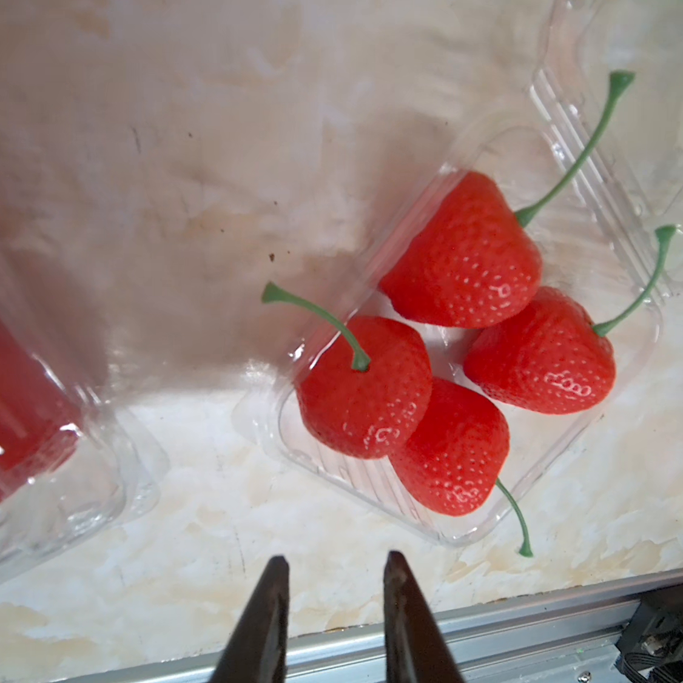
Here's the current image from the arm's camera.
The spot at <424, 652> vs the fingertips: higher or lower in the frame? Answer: lower
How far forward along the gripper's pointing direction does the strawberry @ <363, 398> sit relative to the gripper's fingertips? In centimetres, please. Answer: roughly 3.4cm
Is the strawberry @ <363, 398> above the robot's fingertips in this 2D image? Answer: yes
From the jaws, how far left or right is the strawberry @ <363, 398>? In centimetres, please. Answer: 0.9cm right
